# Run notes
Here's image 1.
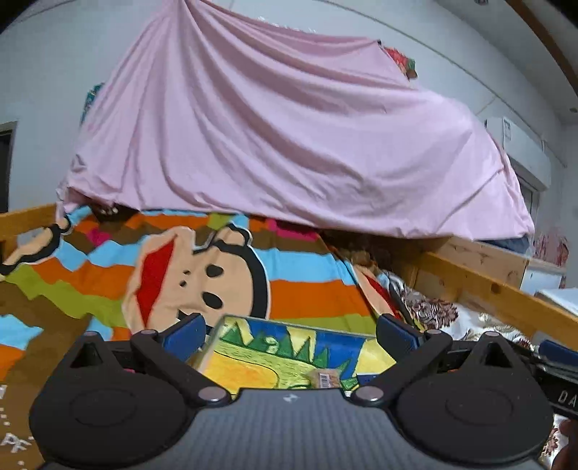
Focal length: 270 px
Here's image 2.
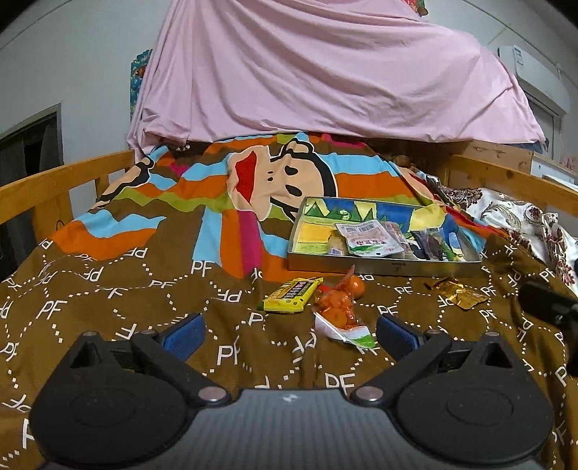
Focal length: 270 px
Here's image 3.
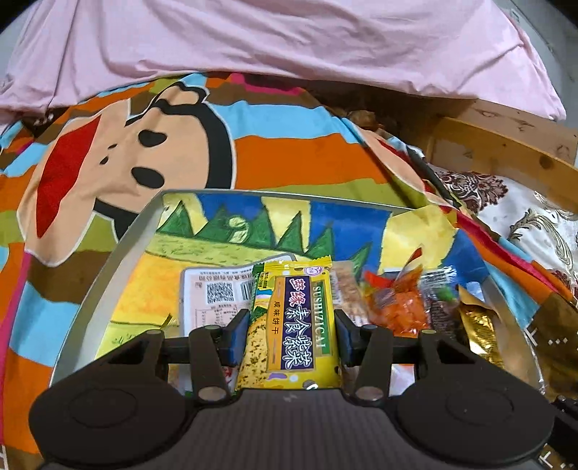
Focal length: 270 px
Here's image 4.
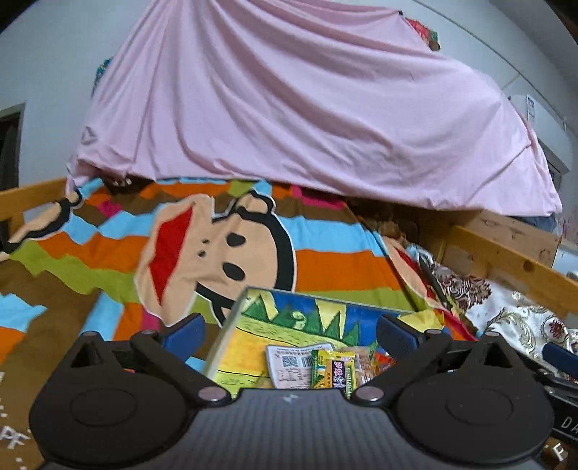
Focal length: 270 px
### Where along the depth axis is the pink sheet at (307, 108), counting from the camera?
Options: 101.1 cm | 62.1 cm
62.1 cm

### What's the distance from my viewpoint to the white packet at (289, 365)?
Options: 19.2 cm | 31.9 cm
31.9 cm

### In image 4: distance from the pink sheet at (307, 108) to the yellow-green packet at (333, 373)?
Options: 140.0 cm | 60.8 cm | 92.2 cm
60.8 cm

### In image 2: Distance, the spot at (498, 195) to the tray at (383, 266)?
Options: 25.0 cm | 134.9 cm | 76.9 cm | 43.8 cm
43.8 cm

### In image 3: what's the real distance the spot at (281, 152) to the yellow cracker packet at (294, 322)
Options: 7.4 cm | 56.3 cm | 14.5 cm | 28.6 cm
28.6 cm

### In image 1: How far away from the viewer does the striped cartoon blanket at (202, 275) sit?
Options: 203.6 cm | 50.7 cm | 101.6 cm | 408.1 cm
50.7 cm

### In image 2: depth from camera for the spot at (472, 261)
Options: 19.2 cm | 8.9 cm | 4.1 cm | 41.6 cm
41.6 cm

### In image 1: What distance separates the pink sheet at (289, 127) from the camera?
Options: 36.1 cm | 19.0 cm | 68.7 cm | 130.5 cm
68.7 cm

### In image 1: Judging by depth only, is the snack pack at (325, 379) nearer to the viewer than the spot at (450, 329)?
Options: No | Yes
Yes

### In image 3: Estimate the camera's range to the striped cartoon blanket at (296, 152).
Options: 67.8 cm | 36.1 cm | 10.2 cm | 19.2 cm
36.1 cm

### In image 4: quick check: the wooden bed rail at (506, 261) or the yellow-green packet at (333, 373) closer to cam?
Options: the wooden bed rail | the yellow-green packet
the yellow-green packet

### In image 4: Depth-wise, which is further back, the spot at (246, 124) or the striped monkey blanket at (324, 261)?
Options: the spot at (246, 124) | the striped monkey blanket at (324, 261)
the spot at (246, 124)

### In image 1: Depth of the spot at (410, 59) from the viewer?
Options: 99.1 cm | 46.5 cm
99.1 cm

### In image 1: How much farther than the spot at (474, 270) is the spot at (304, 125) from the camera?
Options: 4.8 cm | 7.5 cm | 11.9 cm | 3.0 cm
11.9 cm

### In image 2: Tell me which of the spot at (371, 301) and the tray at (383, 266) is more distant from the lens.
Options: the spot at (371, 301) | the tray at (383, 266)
the tray at (383, 266)

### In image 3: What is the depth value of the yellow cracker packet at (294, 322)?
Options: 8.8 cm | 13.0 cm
13.0 cm

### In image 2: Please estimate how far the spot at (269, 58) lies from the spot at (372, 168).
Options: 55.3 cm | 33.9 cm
55.3 cm

